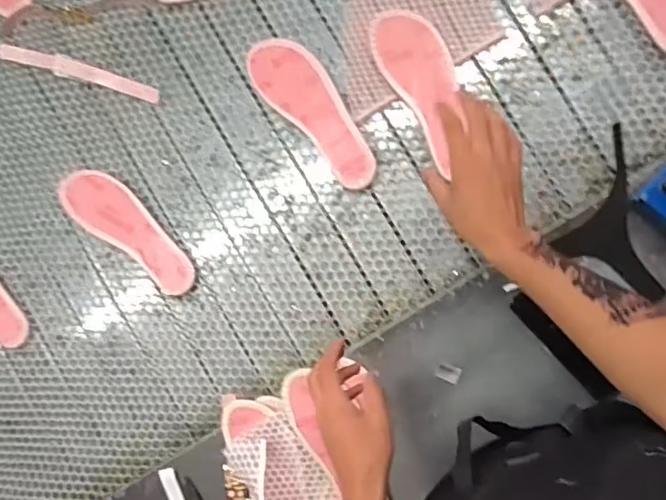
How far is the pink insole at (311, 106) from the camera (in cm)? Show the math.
Opposite edges: (252, 47), (374, 179)
True size ≈ 23.4 cm
Apparent size = sqrt((374 - 252)^2 + (179 - 47)^2) = 180 px
Focal length ≈ 550 px
Depth = focal length * true size / apparent size = 550 * 23.4 / 180 = 71.5 cm
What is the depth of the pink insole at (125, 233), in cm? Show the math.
Opposite edges: (64, 178), (195, 284)
True size ≈ 23.6 cm
Apparent size = sqrt((195 - 64)^2 + (284 - 178)^2) = 169 px
Depth = focal length * true size / apparent size = 550 * 23.6 / 169 = 76.8 cm
